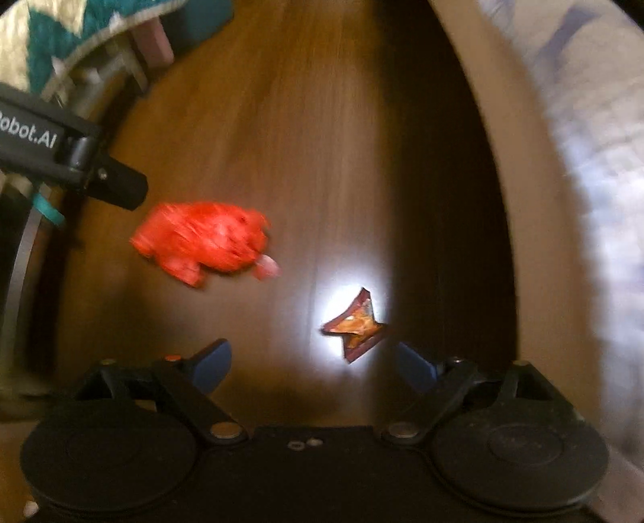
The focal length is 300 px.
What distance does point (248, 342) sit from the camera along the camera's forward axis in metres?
0.32

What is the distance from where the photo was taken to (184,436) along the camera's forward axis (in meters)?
0.05

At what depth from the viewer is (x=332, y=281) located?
337 millimetres

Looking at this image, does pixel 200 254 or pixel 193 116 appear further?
pixel 193 116

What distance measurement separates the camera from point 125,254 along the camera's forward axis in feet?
1.15

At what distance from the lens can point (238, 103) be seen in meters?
0.42

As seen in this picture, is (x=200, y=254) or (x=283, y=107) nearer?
(x=200, y=254)

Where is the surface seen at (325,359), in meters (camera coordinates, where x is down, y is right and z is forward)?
(0.091, 0.009, 0.312)

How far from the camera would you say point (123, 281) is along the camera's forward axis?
0.34 meters

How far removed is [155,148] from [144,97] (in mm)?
148

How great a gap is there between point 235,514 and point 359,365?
28.8 cm

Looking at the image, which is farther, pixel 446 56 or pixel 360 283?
pixel 446 56

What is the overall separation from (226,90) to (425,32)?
0.47 metres

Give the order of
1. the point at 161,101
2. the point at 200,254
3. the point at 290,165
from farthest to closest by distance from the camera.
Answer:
1. the point at 161,101
2. the point at 290,165
3. the point at 200,254

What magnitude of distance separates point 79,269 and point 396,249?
0.45 meters

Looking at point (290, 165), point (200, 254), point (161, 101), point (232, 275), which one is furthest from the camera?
point (161, 101)

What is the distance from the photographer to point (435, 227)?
13.81 inches

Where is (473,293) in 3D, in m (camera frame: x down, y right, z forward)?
(0.023, 0.189, 0.326)

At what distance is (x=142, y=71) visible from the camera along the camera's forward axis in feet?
1.26

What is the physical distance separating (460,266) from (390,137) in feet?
0.68

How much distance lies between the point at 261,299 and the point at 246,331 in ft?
0.13

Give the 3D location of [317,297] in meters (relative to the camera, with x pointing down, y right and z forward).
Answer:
(0.025, 0.001, 0.332)

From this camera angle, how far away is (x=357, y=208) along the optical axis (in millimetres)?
361
